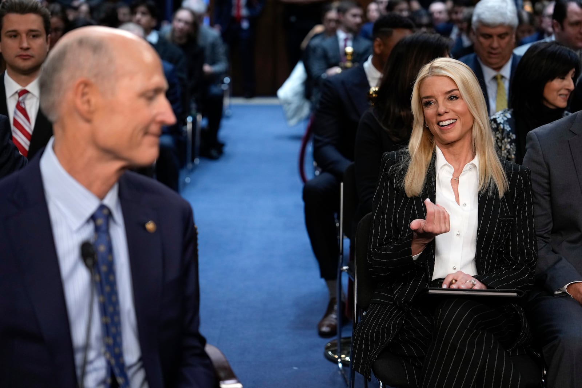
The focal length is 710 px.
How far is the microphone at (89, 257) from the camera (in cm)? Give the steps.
Opposite edges: (84, 241), (92, 269)
True span across the view ~ 5.6 cm
Span in the image = sqrt((92 - 84)**2 + (269 - 241)**2) = 29 px
Distance = focal length * true span / span in the image = 710 * 5.6 / 29 = 137.1 cm
